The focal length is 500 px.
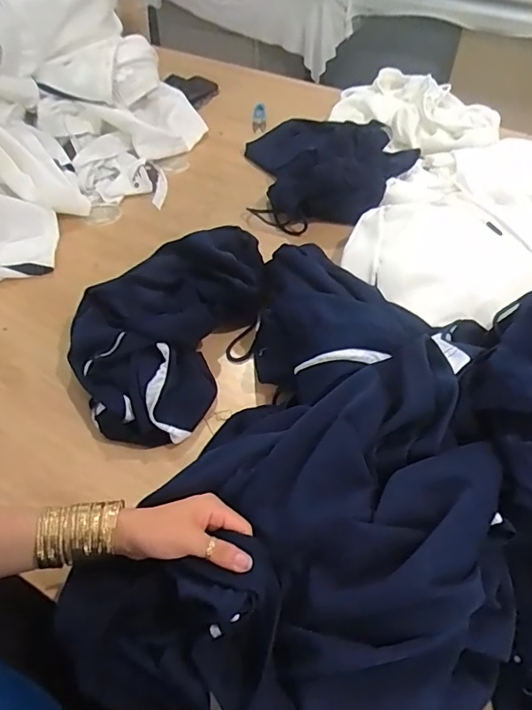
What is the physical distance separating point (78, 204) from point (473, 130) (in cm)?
73.8

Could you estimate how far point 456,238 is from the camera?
0.66m

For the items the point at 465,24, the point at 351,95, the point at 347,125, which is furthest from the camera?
the point at 465,24

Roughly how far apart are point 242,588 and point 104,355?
1.082ft

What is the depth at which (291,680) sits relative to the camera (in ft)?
1.32

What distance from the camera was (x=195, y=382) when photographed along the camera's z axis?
612 millimetres

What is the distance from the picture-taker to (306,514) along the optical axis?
453 mm

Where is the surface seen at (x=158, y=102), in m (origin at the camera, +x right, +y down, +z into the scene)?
(-0.231, -0.545, 1.082)

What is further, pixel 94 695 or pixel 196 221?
pixel 196 221

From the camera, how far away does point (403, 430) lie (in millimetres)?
463

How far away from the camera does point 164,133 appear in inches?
39.36

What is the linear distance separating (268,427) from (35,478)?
0.27 meters

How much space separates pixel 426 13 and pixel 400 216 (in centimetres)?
140.9

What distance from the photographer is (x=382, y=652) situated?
0.39 meters

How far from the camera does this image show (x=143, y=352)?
62.1 cm

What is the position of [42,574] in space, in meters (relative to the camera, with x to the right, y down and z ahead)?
(-0.210, 0.206, 0.471)

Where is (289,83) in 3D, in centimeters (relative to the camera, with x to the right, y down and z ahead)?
(6.2, -70.6, 130.6)

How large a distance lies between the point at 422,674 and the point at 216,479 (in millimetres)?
234

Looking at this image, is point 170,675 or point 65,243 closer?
point 170,675

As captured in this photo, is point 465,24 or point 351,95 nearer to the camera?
point 351,95

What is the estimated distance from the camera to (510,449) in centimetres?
43.1

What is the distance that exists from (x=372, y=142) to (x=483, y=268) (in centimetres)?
38.8

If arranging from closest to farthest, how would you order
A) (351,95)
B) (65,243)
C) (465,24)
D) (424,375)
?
(424,375), (65,243), (351,95), (465,24)
